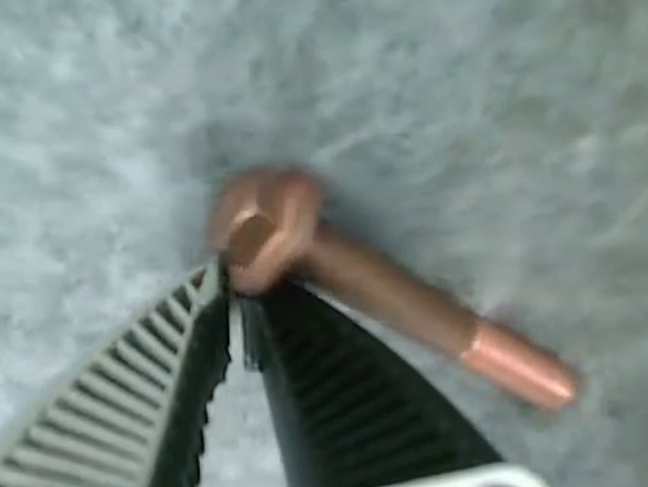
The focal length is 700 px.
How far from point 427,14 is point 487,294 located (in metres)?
0.050

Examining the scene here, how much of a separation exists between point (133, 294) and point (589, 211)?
0.249 ft

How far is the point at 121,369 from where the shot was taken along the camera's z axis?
0.096 m

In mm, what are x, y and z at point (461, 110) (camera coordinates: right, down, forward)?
(20, -20, 103)

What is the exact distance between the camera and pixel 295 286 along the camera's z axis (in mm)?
114

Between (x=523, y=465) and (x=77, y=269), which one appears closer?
(x=77, y=269)

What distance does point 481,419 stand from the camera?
138mm

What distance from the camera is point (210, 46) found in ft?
0.315

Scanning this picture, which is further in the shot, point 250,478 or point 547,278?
point 250,478

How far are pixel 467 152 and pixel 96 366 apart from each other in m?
0.062

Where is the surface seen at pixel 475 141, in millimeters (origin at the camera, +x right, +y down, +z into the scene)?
(23, -15, 106)

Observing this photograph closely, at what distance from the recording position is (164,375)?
0.096 metres

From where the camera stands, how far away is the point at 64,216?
0.359ft

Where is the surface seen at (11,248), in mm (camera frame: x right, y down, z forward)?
(-50, 1, 112)

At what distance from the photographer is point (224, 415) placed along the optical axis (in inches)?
5.26

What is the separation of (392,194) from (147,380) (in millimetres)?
46

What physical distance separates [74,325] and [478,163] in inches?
2.87

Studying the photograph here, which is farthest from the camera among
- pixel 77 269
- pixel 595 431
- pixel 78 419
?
pixel 595 431

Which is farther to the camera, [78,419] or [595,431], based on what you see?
[595,431]

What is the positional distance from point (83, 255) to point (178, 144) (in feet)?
0.085

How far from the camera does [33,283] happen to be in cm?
11.6

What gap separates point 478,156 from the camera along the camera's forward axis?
0.108m

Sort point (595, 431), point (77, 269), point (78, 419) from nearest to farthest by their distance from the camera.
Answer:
point (78, 419), point (77, 269), point (595, 431)
